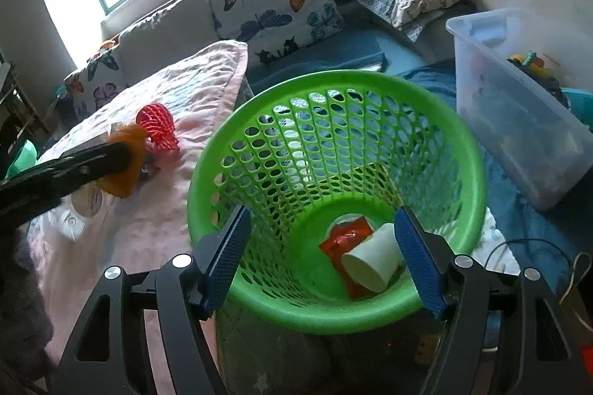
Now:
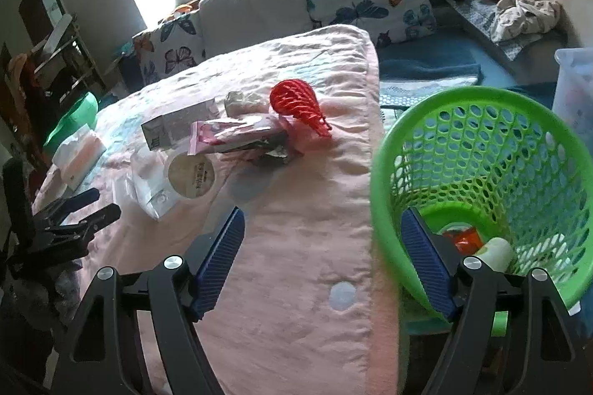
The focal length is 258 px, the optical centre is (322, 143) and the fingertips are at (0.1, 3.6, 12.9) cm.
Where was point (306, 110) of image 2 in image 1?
[152, 129]
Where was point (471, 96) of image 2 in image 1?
[310, 84]
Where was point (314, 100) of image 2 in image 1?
[165, 119]
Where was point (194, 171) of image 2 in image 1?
[88, 194]
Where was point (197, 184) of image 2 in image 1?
[91, 205]
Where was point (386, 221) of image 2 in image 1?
[196, 219]
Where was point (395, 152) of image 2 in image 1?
[221, 154]
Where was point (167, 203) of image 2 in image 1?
[77, 225]
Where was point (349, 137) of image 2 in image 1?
[191, 147]
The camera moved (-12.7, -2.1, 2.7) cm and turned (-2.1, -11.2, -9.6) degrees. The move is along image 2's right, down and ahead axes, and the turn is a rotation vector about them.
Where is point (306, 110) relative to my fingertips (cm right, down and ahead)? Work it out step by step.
Same point in image 1: (152, 129)
Lens distortion: too large to triangulate
Depth by eye: about 27.0 cm
Right of the camera = (x - centre x) * depth / focal length = (306 - 322) * 27.0 / 258 = -1.7 cm
Down from the camera = (y - centre y) * depth / focal length = (110 - 143) * 27.0 / 258 = -3.5 cm
Offset = (right, down, depth) - fingertips = (-1.7, -3.5, 27.0) - (0.1, 3.6, 12.9) = (-1.8, -7.1, 14.1) cm
If I closed now, would that point be between the fingertips? no
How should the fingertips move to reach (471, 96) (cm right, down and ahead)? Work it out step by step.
Same point in image 1: (310, 84)
Lens distortion: too large to triangulate
Depth by eye: about 27.0 cm
Right of the camera: about 18.1 cm
Down from the camera: about -5.7 cm
Offset = (right, down, depth) - fingertips = (18.1, -5.7, 27.0) - (0.1, 3.6, 12.9) = (18.0, -9.3, 14.1) cm
If I closed now, would that point be between the fingertips? no
